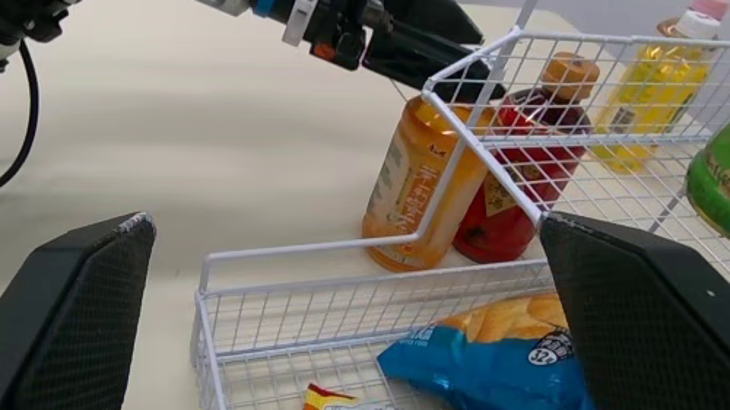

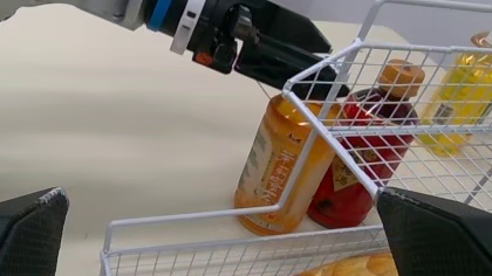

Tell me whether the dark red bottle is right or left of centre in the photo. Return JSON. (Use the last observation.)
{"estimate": "right"}
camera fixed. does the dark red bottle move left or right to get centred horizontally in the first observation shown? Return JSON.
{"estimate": "left"}
